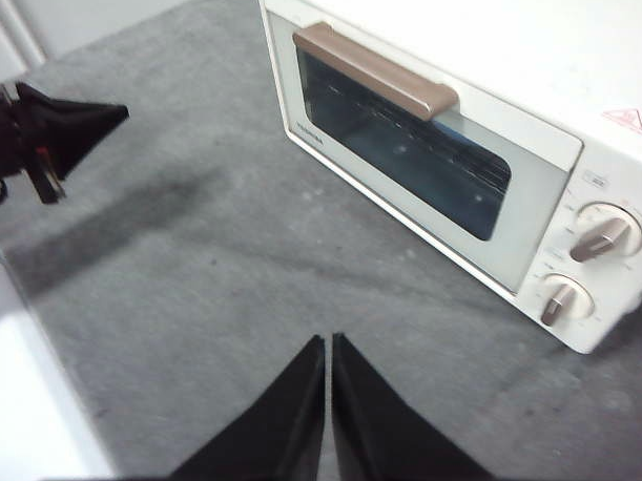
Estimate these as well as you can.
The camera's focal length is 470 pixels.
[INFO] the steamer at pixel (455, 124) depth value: 0.313 m.
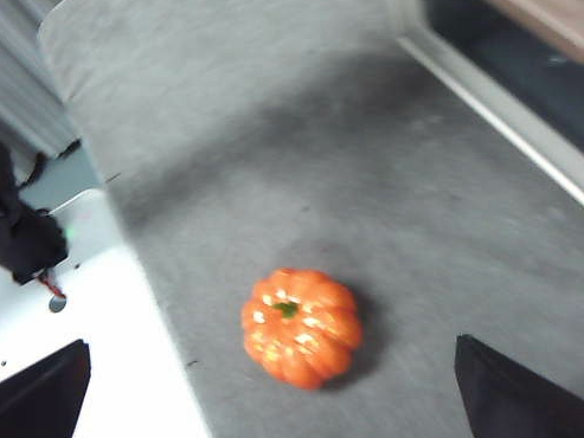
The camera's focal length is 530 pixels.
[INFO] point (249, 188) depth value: 0.488 m.
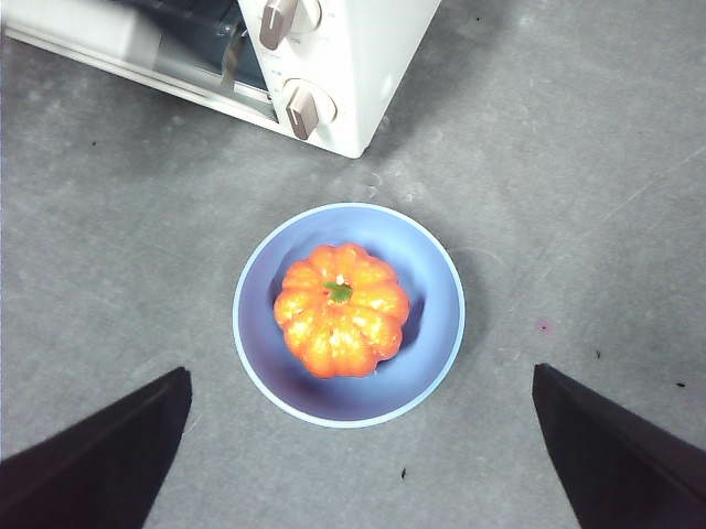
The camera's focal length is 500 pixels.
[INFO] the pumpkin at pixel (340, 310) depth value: 0.286 m.
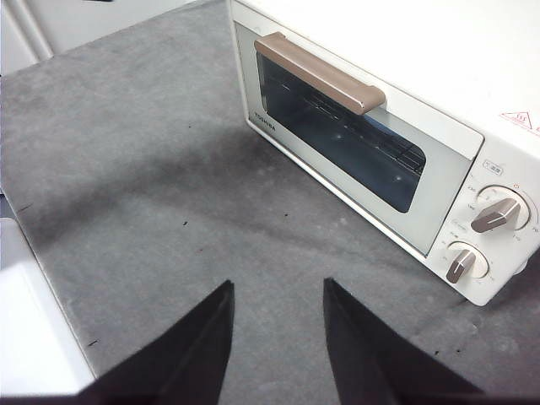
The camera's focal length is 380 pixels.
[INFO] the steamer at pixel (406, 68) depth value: 0.289 m.
